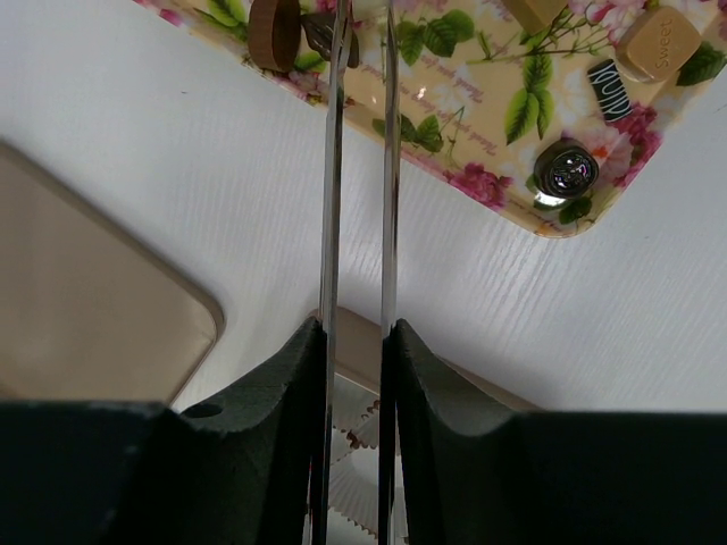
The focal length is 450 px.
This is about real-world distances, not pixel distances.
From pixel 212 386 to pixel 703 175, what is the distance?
307 millimetres

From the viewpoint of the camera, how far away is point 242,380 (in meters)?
0.091

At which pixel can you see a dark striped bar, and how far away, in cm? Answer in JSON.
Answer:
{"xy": [611, 91], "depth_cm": 19.7}

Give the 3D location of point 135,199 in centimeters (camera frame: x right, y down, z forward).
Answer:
(-13.4, -4.2, 25.8)

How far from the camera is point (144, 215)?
26.1 cm

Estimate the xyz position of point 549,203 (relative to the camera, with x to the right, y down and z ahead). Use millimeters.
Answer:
(94, -35, 225)

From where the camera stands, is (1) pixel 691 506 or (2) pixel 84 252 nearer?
(1) pixel 691 506

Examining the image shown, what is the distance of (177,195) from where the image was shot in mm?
254

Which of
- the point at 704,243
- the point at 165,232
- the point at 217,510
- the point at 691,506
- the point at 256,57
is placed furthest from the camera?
the point at 165,232

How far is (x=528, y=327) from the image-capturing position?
0.254m

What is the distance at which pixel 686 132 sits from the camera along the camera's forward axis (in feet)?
0.680

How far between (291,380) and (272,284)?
0.597 feet

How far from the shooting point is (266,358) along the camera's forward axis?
0.939ft

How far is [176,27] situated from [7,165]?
0.136 metres

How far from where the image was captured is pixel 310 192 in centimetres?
24.2

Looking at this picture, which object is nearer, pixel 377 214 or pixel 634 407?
pixel 377 214

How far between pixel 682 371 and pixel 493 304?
0.376ft

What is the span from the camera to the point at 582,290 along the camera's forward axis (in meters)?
0.242
